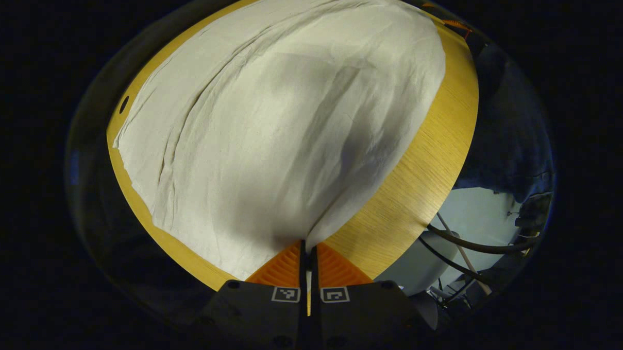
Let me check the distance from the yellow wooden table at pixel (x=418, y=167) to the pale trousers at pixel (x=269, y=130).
approx 12.7cm

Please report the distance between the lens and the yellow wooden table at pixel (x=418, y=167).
11.8cm or so.

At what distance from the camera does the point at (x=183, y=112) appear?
Maybe 12.5cm.

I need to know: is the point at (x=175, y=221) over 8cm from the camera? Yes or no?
yes

